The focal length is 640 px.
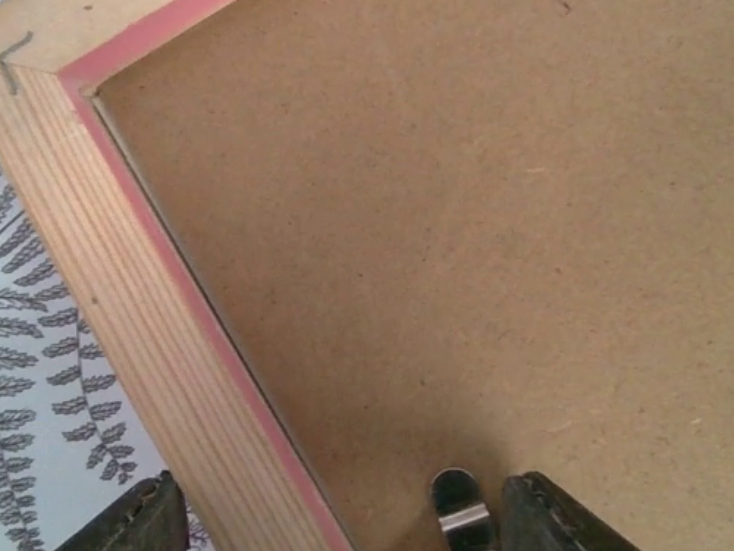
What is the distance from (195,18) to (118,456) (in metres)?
0.079

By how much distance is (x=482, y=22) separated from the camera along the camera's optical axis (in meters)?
0.112

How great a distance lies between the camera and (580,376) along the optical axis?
0.109 metres

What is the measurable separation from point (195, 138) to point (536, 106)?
6.0cm

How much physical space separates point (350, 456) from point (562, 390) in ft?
0.123

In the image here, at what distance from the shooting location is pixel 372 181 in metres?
0.111

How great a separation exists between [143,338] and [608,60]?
0.300 ft

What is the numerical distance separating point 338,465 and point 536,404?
3.5cm

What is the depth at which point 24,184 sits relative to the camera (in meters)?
0.097

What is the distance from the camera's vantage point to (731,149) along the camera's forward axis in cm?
11.2

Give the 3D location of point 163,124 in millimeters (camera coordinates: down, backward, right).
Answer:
(-27, -111, -36)

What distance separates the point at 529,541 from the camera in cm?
8.2

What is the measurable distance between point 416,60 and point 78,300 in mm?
69

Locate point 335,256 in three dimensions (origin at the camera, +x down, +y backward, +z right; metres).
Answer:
(-0.003, -0.109, -0.006)

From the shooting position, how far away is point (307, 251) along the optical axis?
109mm

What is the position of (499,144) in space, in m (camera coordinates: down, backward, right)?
(-0.022, -0.111, 0.023)

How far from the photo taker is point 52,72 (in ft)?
0.333

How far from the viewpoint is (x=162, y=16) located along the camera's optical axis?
0.351ft
